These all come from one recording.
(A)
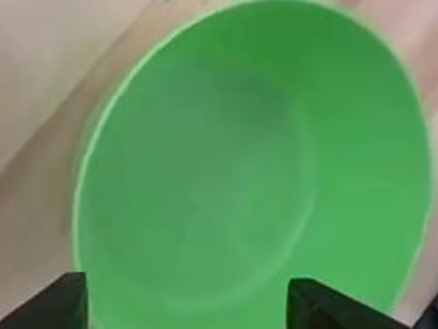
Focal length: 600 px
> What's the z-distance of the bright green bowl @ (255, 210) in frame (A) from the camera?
~0.223 m
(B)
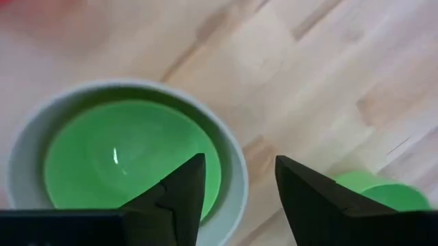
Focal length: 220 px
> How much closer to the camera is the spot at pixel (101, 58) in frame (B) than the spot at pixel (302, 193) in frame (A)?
0.046 m
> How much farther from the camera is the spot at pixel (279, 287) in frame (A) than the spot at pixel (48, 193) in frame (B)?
0.073 m
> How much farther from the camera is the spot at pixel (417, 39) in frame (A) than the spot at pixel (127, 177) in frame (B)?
0.047 m
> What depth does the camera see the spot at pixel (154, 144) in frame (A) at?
~0.197 m
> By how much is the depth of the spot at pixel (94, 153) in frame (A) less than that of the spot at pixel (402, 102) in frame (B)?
0.048 m
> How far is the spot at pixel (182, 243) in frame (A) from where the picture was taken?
~0.209 m
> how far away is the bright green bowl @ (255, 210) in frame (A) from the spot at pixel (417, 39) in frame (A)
~0.098 m
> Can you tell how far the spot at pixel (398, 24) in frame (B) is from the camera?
~0.208 m
